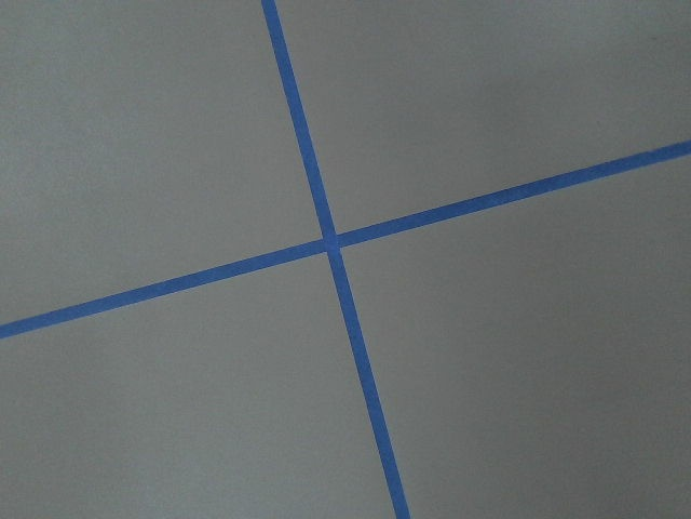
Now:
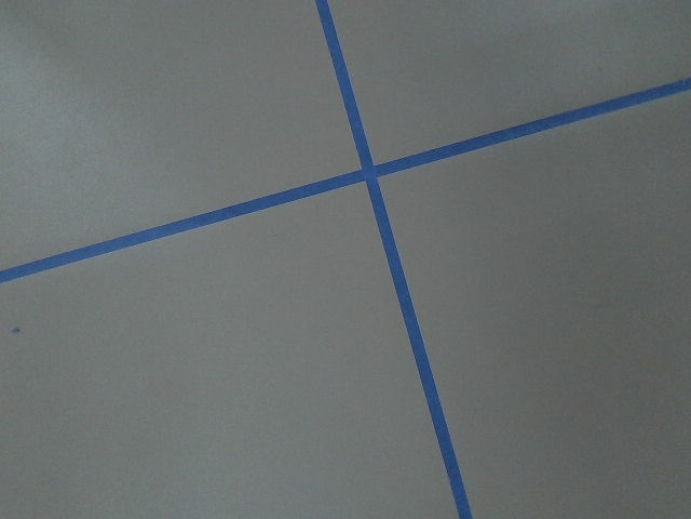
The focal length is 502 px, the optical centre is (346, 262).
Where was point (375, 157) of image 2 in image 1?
[338, 226]
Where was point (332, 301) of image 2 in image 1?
[287, 387]
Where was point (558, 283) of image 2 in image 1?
[542, 373]
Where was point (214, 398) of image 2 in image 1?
[158, 491]
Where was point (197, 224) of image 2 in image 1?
[137, 297]
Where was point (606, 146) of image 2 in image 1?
[602, 216]
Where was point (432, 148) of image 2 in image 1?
[402, 215]
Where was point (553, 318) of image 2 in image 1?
[534, 412]
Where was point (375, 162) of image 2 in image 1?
[338, 231]
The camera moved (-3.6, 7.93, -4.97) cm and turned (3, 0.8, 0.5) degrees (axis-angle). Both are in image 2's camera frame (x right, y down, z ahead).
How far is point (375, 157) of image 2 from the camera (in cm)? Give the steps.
In image 1: (338, 226)
Lens distortion: small
With the camera's turn undone = (338, 226) rotated by (-3, -0.8, -0.5) degrees = (331, 252)
Shift in y = 252 − 157 = 95 px
Pixels from centre = 252 − 262 = -10 px
Depth = (focal length × move down − pixels from centre × move ahead) ÷ shift = (502 × 7.93 − (-10) × (-4.97)) ÷ 95 = (3980.86 − 49.7) ÷ 95 = 3931.16 ÷ 95 = 41.4 cm
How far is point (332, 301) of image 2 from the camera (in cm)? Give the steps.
In image 1: (287, 387)
Lens distortion: small
With the camera's turn undone = (287, 387) rotated by (-3, -0.8, -0.5) degrees = (280, 416)
Shift in y = 416 − 301 = 115 px
Pixels from centre = 416 − 262 = 154 px
Depth = (focal length × move down − pixels from centre × move ahead) ÷ shift = (502 × 7.93 − 154 × (-4.97)) ÷ 115 = (3980.86 − (-765.38)) ÷ 115 = 4746.24 ÷ 115 = 41.3 cm
